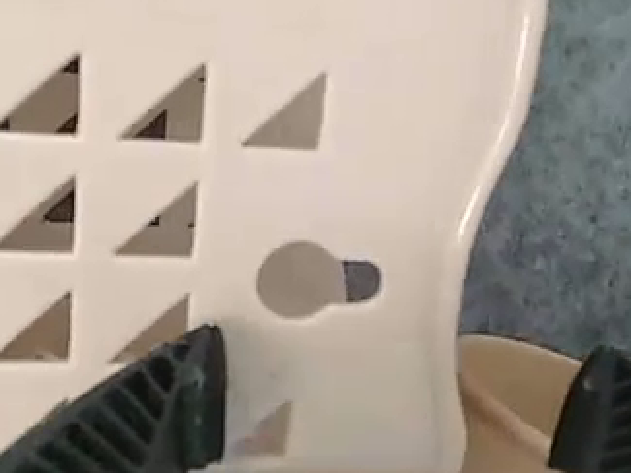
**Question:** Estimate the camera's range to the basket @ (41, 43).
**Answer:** ~11.5 centimeters

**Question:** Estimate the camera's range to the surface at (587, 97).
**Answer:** ~20.3 centimeters

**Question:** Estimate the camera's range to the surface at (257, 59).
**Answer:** ~12.0 centimeters

